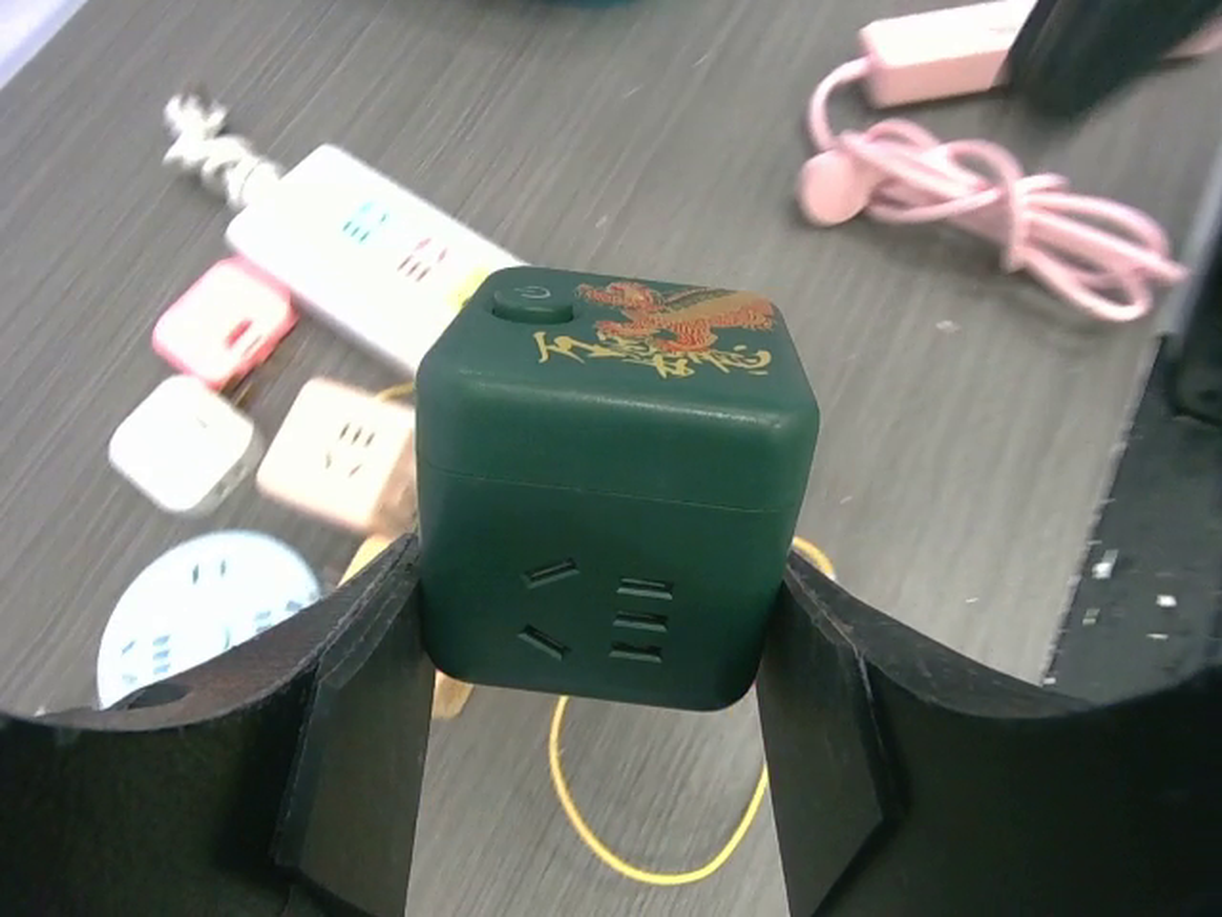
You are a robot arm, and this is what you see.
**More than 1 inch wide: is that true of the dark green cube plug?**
Yes

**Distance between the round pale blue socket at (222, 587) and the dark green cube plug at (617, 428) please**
11.8 inches

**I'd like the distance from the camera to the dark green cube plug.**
3.8 inches

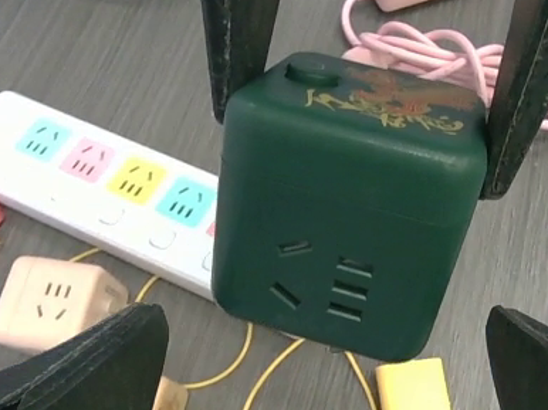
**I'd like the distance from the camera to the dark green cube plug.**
4.5 inches

